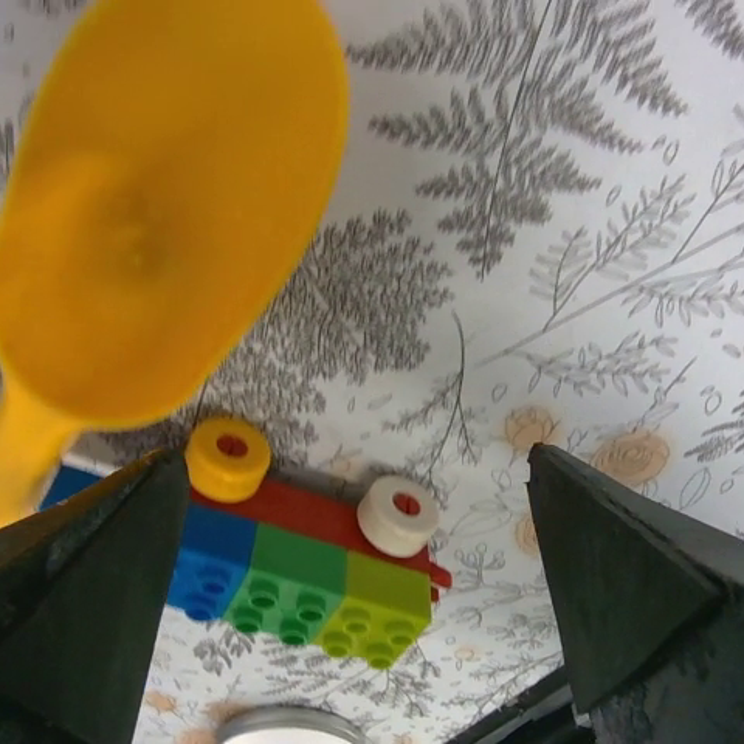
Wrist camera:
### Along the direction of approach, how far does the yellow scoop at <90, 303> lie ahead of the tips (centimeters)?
Looks like 3.7 centimeters.

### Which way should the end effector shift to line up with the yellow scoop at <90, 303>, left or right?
Easy: left.

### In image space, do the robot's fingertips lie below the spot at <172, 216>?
Yes.

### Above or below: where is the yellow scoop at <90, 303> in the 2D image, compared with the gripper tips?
The yellow scoop at <90, 303> appears above the gripper tips in the 2D image.

